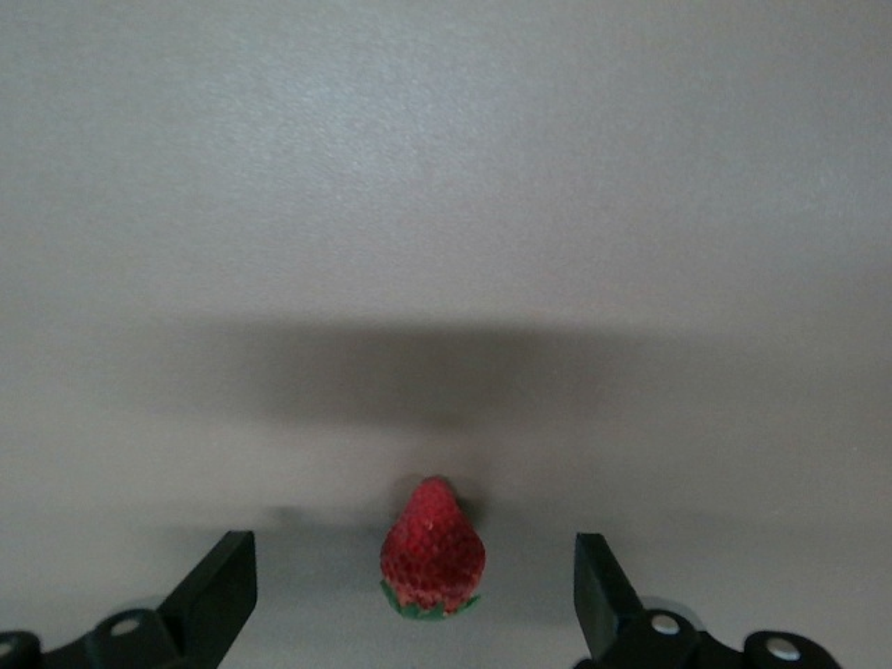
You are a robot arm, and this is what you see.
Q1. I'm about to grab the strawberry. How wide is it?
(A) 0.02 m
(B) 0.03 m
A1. (B)

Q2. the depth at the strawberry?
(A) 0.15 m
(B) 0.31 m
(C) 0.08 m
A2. (A)

